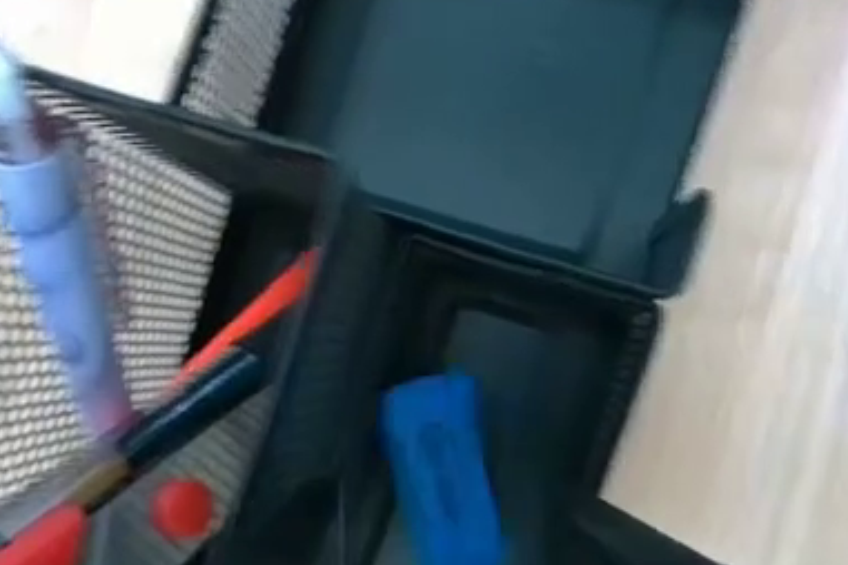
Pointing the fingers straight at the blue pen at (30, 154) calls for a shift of 5.5 cm left and 5.0 cm up.
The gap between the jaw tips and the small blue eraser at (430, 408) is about 6.7 cm.
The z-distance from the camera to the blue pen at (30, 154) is 9.6 cm.
